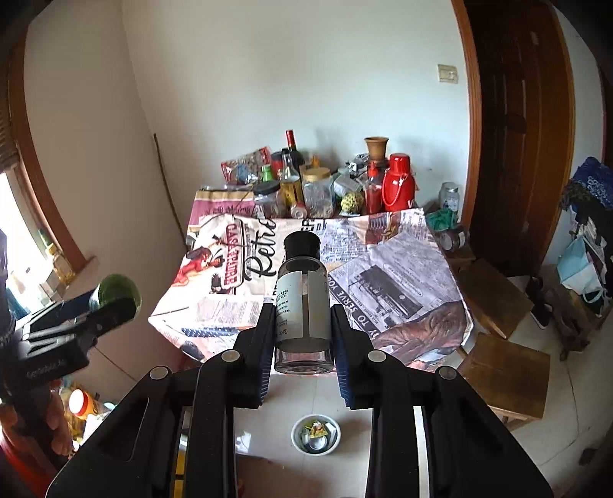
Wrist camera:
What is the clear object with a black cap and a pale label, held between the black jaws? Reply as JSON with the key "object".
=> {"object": "bottle"}
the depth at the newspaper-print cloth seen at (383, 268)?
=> 54.3 cm
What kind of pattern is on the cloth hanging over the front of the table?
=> Printed words and pictures, like newspaper
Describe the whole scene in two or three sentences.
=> A black gripper is holding a small bottle in a room with pale walls. Behind it is a cloth-covered table crowded with bottles, jars and other household items. A door stands to the right, and a round container sits on the floor below.
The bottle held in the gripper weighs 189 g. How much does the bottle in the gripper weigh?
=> The bottle in the gripper weighs 189 g.
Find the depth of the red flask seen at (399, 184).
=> 63.7 cm
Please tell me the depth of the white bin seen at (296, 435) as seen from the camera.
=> 71.5 cm
